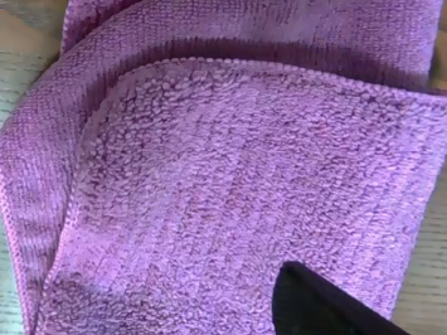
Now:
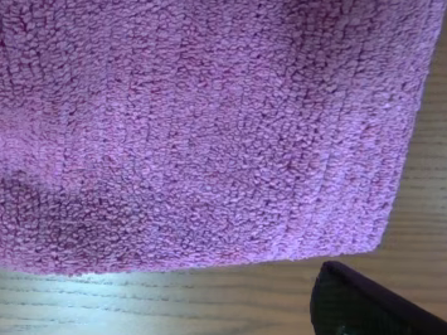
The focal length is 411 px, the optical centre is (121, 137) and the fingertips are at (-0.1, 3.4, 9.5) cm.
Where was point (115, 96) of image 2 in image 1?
[171, 218]
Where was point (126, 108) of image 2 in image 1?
[178, 228]
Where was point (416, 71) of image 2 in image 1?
[414, 218]
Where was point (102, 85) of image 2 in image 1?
[164, 210]
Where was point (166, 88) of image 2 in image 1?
[214, 215]
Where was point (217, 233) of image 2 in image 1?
out of view
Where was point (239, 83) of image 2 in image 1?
[274, 216]
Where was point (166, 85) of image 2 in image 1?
[215, 212]
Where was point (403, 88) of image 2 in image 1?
[404, 231]
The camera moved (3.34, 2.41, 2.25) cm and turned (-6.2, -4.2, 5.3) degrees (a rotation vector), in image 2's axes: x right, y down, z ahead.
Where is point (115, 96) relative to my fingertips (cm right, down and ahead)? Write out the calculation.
Same point in image 1: (171, 218)
Lens distortion: small
Corrected for the turn = (171, 218) rotated by (6.2, 4.2, -5.3) degrees = (206, 167)
Shift in x = 206 - 115 = 91 px
Pixels from centre = 206 - 121 = 85 px
Depth = (focal length * move right - pixels from centre * move ahead) / shift = (411 * 3.34 - 85 * 2.25) / 91 = (1372.74 - 191.25) / 91 = 1181.49 / 91 = 13.0 cm
Right of the camera = (x - centre x) * depth / focal length = (115 - 121) * 13.0 / 411 = -0.2 cm
Down from the camera = (y - centre y) * depth / focal length = (96 - 137) * 13.0 / 411 = -1.3 cm
Offset = (right, down, depth) - fingertips = (-0.2, -1.3, 13.0) - (-0.1, 3.4, 9.5) = (-0.1, -4.7, 3.5) cm
Between the fingers? no
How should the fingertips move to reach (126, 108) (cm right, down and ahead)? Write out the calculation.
Same point in image 1: (178, 228)
Lens distortion: small
Corrected for the turn = (178, 228) rotated by (6.2, 4.2, -5.3) degrees = (214, 176)
Shift in x = 214 - 126 = 88 px
Pixels from centre = 214 - 121 = 93 px
Depth = (focal length * move right - pixels from centre * move ahead) / shift = (411 * 3.34 - 93 * 2.25) / 88 = (1372.74 - 209.25) / 88 = 1163.49 / 88 = 13.2 cm
Right of the camera = (x - centre x) * depth / focal length = (126 - 121) * 13.2 / 411 = 0.2 cm
Down from the camera = (y - centre y) * depth / focal length = (108 - 137) * 13.2 / 411 = -0.9 cm
Offset = (right, down, depth) - fingertips = (0.2, -0.9, 13.2) - (-0.1, 3.4, 9.5) = (0.3, -4.3, 3.7) cm
Between the fingers? no
